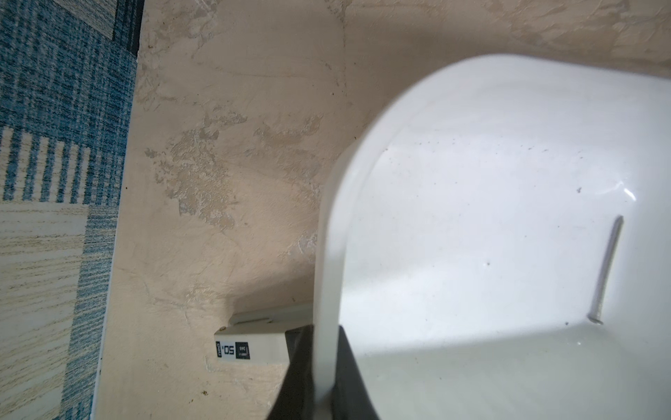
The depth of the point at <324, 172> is 23.2 centimeters.
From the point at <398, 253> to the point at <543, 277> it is 11.0 centimeters.
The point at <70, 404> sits 30.5 centimeters from the camera.
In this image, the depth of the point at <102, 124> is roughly 31.9 centimeters.
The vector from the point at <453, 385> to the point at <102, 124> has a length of 46.6 centimeters.
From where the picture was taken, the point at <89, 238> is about 31.3 centimeters away.
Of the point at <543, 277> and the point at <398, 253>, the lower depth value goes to the point at <398, 253>.
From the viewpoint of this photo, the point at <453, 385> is 13.7 centimeters away.
